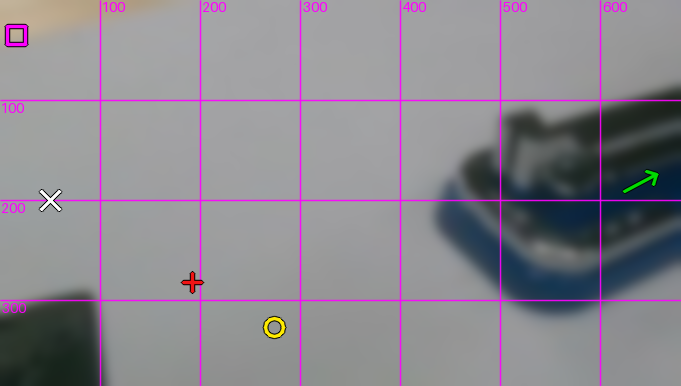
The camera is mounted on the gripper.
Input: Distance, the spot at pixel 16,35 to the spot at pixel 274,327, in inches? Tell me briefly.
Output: Estimated: 9.7 inches.
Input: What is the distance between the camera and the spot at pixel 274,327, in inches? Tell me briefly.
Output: Somewhere near 8.1 inches.
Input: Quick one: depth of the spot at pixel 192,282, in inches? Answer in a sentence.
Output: The camera is 8.7 inches from the spot at pixel 192,282.
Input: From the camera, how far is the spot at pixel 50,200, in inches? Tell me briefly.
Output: Around 9.8 inches.
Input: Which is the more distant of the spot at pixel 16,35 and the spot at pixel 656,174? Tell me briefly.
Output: Farther: the spot at pixel 16,35
